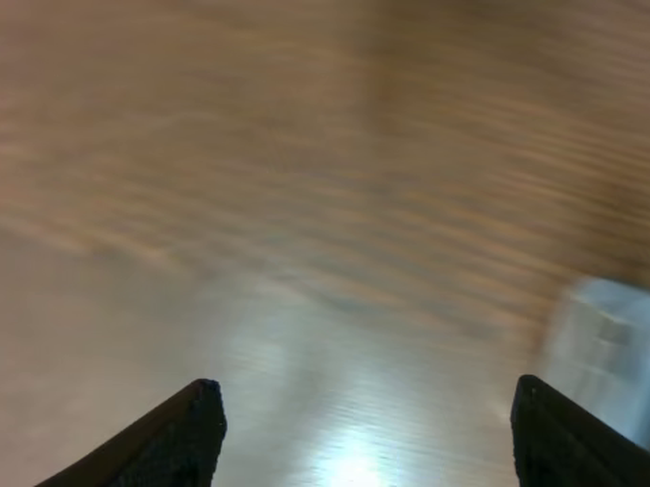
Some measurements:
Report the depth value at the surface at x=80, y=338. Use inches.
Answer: Approximately 11.1 in.
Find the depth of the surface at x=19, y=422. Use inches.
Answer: Depth: 11.6 in.
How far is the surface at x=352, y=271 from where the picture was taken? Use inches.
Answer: Its depth is about 10.1 in.
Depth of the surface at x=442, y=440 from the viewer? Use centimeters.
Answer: 26.7 cm from the camera.
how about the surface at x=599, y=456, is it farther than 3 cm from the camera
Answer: yes
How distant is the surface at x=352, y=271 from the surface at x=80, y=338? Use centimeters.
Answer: Estimated: 17.3 cm.
